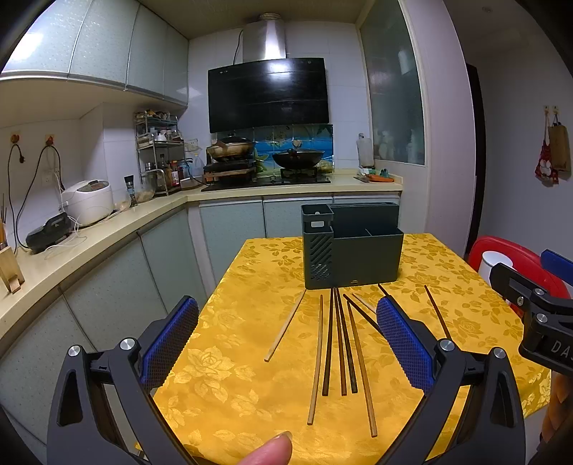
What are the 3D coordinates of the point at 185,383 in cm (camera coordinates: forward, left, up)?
(23.7, 14.2, -20.7)

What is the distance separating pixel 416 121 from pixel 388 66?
1.596ft

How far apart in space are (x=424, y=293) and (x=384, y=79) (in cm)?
131.4

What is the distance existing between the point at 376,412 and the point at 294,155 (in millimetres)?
1176

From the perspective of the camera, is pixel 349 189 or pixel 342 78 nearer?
pixel 349 189

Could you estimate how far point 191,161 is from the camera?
1516mm

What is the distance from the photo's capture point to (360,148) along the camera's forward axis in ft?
4.74

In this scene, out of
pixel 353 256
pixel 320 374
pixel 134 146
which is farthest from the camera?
pixel 134 146

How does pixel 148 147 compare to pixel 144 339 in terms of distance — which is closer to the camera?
pixel 144 339

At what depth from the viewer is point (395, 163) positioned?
1.11 meters

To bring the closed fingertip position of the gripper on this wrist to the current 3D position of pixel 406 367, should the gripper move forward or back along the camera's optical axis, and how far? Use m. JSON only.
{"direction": "back", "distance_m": 0.060}

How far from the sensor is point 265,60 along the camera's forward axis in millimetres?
1180

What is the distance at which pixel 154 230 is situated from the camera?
2.774 ft

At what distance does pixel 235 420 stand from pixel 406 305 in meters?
0.35

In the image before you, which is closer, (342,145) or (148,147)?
(148,147)

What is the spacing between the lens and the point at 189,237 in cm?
119.6

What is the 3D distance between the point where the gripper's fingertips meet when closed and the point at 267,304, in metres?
0.30

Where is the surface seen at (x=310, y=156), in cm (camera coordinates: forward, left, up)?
(121.1, -14.2, 47.1)

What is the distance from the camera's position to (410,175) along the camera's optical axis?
0.95m

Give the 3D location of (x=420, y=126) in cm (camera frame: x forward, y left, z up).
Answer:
(76.8, -60.7, 50.2)

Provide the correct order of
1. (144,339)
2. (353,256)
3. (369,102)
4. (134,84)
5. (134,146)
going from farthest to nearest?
1. (369,102)
2. (134,146)
3. (134,84)
4. (353,256)
5. (144,339)

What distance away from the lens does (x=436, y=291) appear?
38.4 centimetres

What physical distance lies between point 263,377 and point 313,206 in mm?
342

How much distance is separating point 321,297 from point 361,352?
15.5 centimetres

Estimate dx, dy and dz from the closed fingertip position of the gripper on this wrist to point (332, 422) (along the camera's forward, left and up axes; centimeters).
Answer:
(5.3, -5.4, -17.9)

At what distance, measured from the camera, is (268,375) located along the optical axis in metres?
0.26

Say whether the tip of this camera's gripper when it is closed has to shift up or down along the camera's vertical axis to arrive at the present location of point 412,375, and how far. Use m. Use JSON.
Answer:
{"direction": "down", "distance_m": 0.020}
